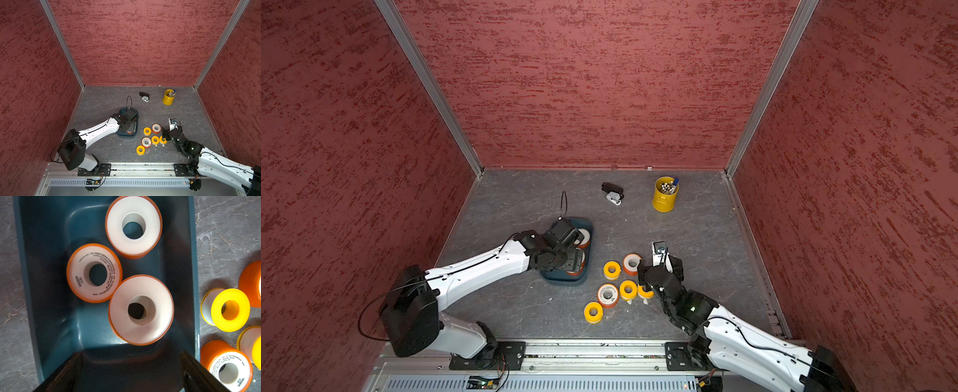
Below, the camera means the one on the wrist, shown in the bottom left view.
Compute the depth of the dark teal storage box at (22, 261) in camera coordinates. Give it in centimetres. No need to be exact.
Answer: Roughly 11cm.
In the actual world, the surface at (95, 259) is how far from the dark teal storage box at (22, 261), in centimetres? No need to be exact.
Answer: Roughly 7cm.
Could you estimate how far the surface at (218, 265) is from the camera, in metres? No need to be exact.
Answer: Roughly 0.18m.
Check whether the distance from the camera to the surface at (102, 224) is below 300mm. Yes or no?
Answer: Yes.
